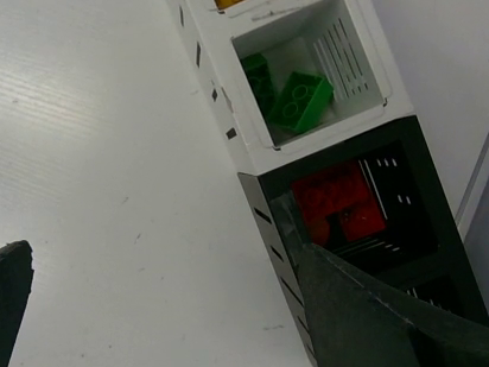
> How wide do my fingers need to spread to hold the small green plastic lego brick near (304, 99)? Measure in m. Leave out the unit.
0.037
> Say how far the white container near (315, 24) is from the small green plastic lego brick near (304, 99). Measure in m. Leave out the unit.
0.055
